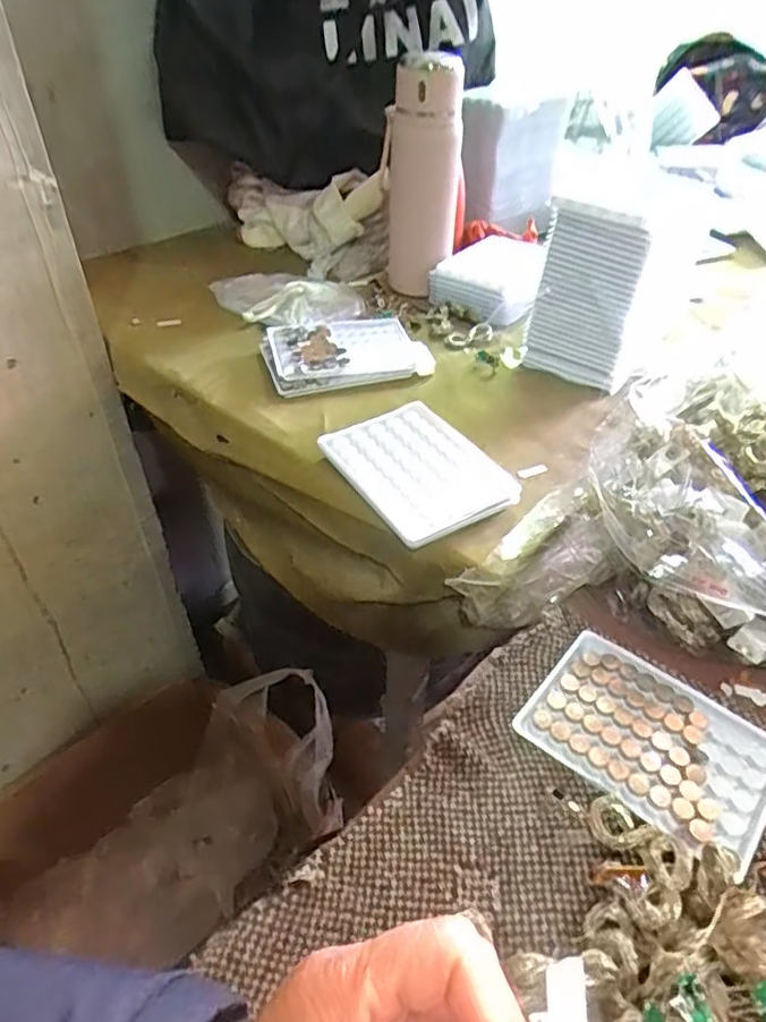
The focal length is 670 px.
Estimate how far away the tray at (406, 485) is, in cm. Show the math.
Edge pixels: (317, 441), (519, 497)
Physical size ≈ 15.5 cm
Size in the image = sqrt((519 - 317)^2 + (497 - 441)^2) = 210 px
Depth = focal length * physical size / size in the image = 670 * 15.5 / 210 = 49.5 cm
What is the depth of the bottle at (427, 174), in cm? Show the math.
Edge pixels: (427, 51), (414, 298)
Physical size ≈ 26.2 cm
Size in the image = sqrt((427 - 414)^2 + (298 - 51)^2) = 247 px
Depth = focal length * physical size / size in the image = 670 * 26.2 / 247 = 71.1 cm
